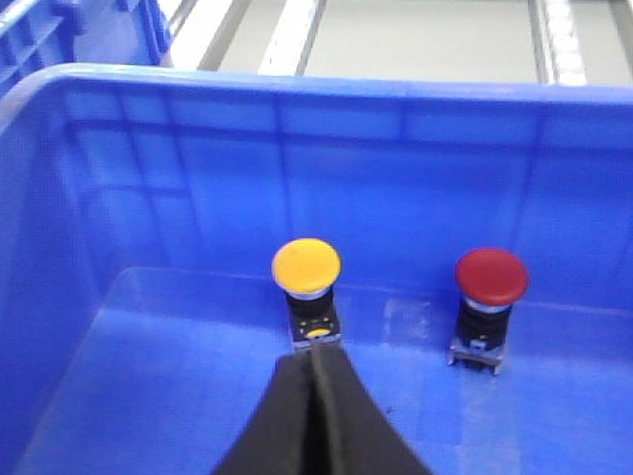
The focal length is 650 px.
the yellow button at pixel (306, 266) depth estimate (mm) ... 353
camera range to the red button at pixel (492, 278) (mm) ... 342
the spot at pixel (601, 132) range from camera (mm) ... 322
